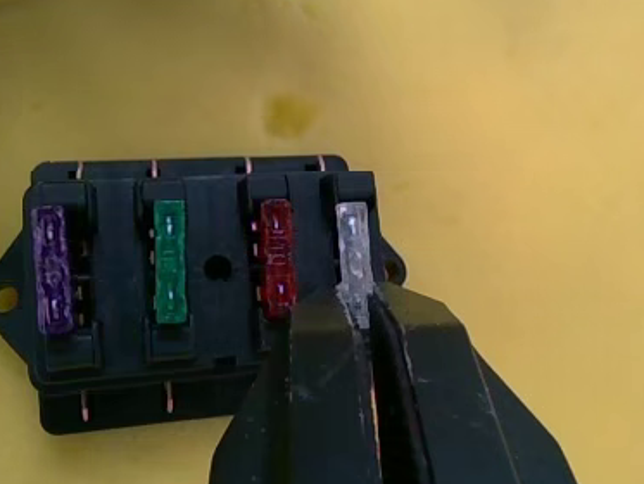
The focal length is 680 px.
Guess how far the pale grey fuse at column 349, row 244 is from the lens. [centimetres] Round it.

13 cm, roughly.

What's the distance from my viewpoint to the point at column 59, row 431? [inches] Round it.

5 in, roughly.

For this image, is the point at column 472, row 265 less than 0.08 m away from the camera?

no

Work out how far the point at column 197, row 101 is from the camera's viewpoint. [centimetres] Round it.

About 15 cm from the camera.

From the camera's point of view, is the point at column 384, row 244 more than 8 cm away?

yes

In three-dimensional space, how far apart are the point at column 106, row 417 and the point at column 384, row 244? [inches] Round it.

Around 3 in, point to point.

